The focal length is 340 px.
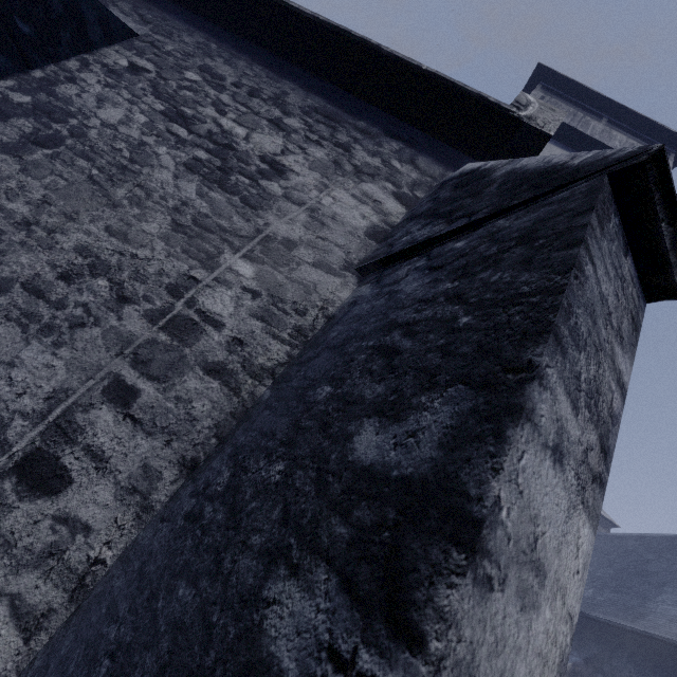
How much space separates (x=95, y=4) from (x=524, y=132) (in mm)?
4249

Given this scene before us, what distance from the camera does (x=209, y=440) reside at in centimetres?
185

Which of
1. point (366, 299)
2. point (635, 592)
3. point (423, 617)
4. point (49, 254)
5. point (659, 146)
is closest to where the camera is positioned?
point (423, 617)

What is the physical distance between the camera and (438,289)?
1.47 meters

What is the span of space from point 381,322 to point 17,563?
195 centimetres

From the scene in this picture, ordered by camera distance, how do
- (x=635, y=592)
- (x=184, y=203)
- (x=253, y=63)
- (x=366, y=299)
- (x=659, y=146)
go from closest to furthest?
(x=659, y=146) < (x=366, y=299) < (x=184, y=203) < (x=253, y=63) < (x=635, y=592)

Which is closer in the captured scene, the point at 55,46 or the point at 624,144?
the point at 55,46

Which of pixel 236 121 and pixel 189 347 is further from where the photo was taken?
pixel 236 121

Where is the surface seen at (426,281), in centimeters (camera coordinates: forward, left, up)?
(163, -43, 27)

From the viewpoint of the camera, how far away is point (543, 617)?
2.51ft

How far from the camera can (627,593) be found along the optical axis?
1315 cm

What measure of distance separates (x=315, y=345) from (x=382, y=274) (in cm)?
69

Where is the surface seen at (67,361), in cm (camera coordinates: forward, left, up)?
(194, 156, -13)

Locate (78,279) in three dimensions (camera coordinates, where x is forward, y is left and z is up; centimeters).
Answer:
(220, 169, 38)

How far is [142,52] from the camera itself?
3562 millimetres

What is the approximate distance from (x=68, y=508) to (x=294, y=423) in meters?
1.22

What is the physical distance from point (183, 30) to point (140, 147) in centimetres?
221

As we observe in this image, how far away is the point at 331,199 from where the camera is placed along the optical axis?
9.60 ft

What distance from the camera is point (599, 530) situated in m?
22.0

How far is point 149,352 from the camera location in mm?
2037

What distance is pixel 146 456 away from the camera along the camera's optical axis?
177cm

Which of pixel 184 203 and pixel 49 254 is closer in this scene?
pixel 49 254

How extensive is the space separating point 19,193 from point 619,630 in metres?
18.8
